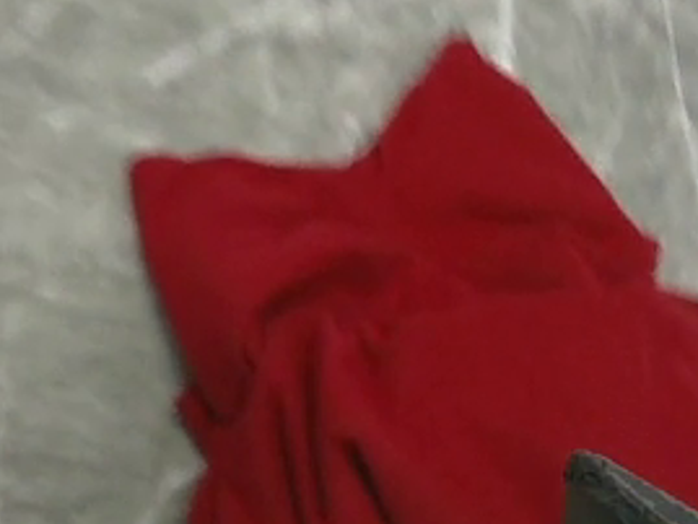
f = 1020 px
Range to the spot at pixel (76, 457)? Answer in cm. Approx. 32.0cm
How far is the spot at pixel (53, 499) from the spot at pixel (92, 162)? Answer in cm. Approx. 11.9cm
Please determine whether the spot at pixel (263, 434) is closer to the camera than the spot at pixel (227, 193). Yes
How far back from the lens is the spot at pixel (224, 185)? Answer in cm. Approx. 35.9cm
Are the camera and the spot at pixel (107, 364) separated by more than 70cm? No
the depth at the spot at pixel (53, 499)? Answer in cm. Approx. 31.2cm
